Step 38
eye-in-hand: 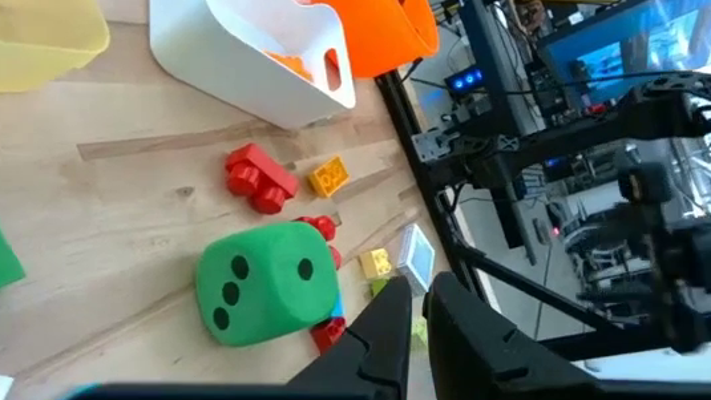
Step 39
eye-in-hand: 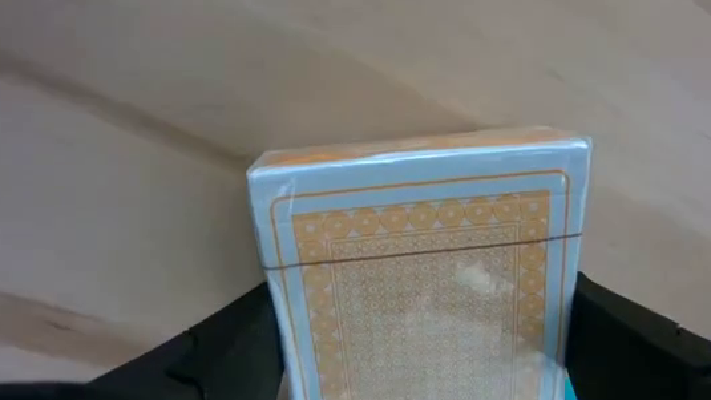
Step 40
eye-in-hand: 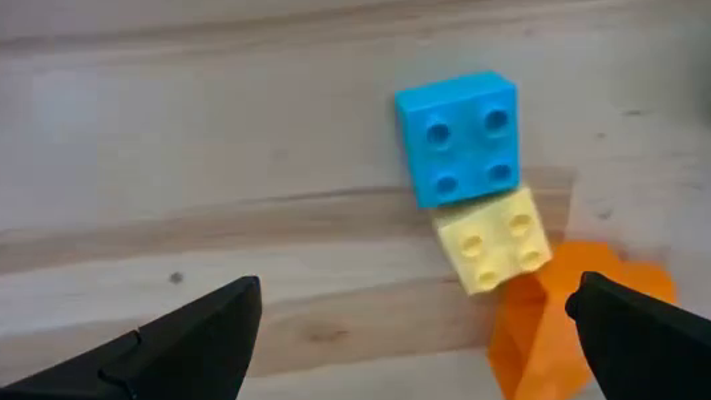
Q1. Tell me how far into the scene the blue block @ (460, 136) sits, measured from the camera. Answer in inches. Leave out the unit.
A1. 5

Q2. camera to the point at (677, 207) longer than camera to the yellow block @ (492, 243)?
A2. yes

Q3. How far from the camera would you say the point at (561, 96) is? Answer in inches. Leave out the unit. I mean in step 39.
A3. 4

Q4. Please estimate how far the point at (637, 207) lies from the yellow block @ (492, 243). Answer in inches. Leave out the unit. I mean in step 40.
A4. 3

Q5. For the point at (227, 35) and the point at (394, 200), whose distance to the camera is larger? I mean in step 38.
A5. point at (394, 200)

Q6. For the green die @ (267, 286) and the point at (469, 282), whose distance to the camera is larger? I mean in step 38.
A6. point at (469, 282)

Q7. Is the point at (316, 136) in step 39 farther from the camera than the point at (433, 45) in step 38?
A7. no

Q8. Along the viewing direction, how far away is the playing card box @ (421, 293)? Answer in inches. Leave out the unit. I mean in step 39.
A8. 3

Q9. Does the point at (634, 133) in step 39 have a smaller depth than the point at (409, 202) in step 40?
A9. yes

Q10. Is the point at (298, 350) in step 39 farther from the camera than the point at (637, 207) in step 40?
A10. no

